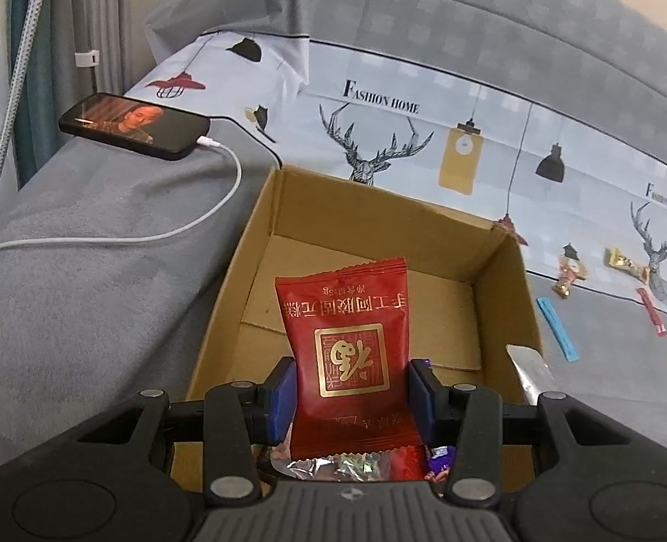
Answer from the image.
Of the gold wrapper at (624,262) and the surface at (593,371), the more remote from the camera is the gold wrapper at (624,262).
Of the red snack packet at (347,342) and the blue stick at (557,328), the more remote from the camera is the blue stick.
Of the red stick at (651,311) and the surface at (510,333), the more remote from the camera is the red stick at (651,311).
Of the small candy at (568,278) and the phone at (135,126), the more remote from the camera is the small candy.
Of the surface at (191,306) and the surface at (600,15), the more remote from the camera is the surface at (600,15).
Of the surface at (137,38) and the surface at (625,242), the more remote from the camera is the surface at (137,38).
The gold wrapper at (624,262) lies at a distance from the red snack packet at (347,342) of about 28.1 inches.
The surface at (259,131) sits 17.5 inches from the camera.
